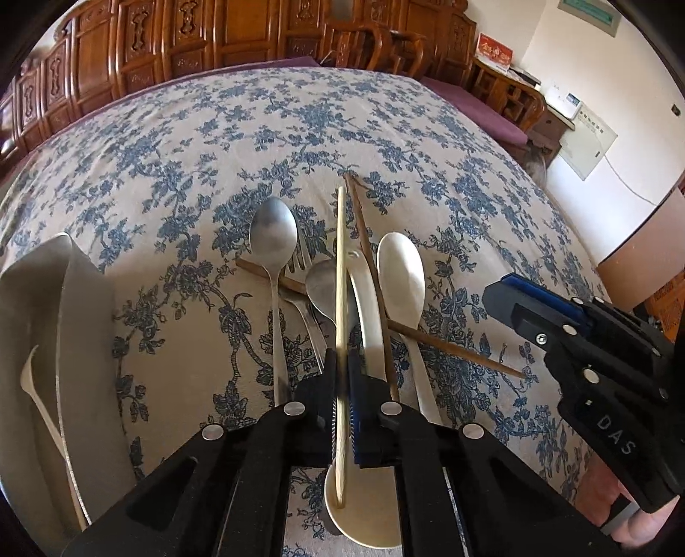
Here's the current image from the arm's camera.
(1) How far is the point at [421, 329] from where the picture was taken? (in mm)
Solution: Approx. 158 millimetres
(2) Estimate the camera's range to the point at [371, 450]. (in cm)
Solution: Approx. 6.5 centimetres
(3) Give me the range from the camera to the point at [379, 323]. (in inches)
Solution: Approx. 5.0 inches
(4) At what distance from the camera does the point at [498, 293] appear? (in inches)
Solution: Approx. 4.4 inches
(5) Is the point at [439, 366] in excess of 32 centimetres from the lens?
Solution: No
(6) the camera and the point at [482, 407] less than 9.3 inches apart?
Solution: Yes
